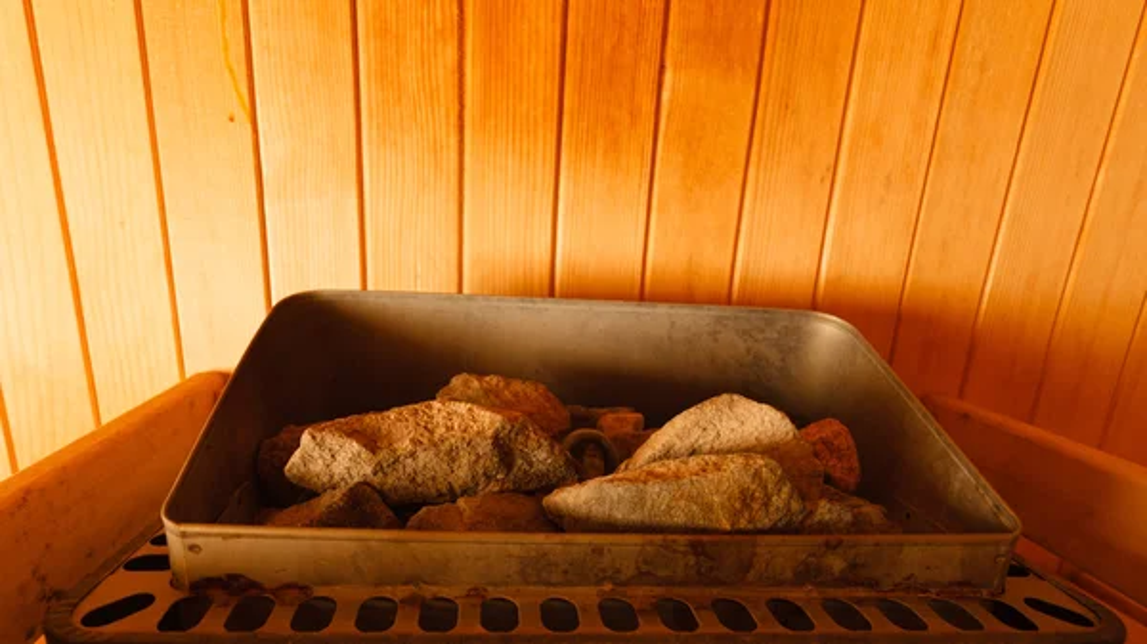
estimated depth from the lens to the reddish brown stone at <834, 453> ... 15.3in
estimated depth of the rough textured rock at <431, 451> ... 13.5in
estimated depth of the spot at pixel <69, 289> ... 18.3in
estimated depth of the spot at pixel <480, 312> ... 17.7in
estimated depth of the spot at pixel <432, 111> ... 18.1in
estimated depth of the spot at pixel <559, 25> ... 17.9in
